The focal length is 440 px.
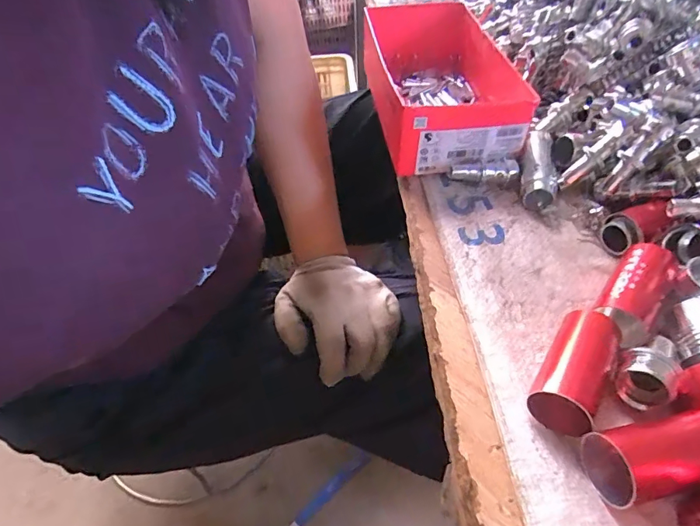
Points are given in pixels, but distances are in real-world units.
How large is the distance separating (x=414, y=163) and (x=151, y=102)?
0.19m

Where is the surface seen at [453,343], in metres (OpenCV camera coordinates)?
(0.059, 0.046, 0.253)

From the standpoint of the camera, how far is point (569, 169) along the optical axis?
0.33m

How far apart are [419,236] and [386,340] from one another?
0.352 ft

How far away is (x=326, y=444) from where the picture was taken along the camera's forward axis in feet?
2.71

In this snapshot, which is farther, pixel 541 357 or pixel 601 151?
pixel 601 151

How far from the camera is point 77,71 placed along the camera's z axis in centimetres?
19.1

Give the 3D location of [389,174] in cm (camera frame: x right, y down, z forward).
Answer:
(7.9, -17.8, 88.9)

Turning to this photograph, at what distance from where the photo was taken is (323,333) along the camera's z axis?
14.73 inches

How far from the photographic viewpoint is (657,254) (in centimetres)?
26.5

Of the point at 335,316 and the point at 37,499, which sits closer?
the point at 335,316

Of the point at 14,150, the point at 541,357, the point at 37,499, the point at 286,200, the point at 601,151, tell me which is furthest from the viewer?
the point at 37,499

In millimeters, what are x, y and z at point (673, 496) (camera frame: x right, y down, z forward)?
(143, 103, 195)

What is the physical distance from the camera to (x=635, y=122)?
0.30 m

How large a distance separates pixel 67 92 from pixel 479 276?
24.0cm

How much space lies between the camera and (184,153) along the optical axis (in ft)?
0.80

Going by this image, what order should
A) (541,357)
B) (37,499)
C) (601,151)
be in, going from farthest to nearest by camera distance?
(37,499) > (601,151) > (541,357)

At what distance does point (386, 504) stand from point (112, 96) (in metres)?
0.72

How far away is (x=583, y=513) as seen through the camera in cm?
19.1

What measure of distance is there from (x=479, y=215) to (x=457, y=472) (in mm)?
178

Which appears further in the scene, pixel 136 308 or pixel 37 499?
pixel 37 499

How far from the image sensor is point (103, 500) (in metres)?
0.73

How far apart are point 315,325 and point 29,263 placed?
0.22 m
